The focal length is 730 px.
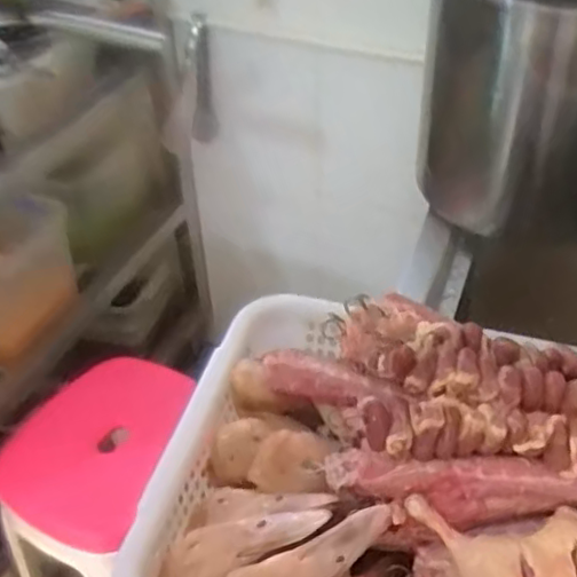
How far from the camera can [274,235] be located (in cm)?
161.0

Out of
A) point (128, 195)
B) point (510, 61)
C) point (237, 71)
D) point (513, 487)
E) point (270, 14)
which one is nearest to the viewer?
point (513, 487)

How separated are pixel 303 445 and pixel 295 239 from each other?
3.578 ft

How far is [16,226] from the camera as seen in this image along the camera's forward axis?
4.089ft

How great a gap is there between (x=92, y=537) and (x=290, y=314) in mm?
553

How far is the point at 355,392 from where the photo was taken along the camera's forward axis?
584 millimetres

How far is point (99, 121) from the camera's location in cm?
124.9

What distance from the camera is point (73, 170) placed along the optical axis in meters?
1.321

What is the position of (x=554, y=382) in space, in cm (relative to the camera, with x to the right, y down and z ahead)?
(19.4, 6.9, 52.0)

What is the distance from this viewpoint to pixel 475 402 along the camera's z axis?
1.703 ft

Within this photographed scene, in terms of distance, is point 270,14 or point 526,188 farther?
point 270,14

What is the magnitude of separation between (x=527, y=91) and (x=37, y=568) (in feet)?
3.918

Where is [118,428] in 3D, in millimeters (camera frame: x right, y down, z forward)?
(-265, 220, 1149)

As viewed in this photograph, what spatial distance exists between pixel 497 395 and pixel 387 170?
3.221 ft

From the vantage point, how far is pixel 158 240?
146.0 centimetres

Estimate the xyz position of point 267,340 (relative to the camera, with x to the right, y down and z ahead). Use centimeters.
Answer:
(-2.0, 5.0, 69.1)

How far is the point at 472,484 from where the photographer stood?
0.503 meters

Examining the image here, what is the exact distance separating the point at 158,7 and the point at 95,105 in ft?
0.606

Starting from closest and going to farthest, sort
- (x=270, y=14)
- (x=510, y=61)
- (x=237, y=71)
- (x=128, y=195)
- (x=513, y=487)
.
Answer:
1. (x=513, y=487)
2. (x=510, y=61)
3. (x=270, y=14)
4. (x=237, y=71)
5. (x=128, y=195)

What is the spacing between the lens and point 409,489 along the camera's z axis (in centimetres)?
50.0

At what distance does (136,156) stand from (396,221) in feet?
1.769

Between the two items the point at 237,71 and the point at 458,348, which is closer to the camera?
the point at 458,348

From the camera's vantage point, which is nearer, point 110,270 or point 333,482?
point 333,482
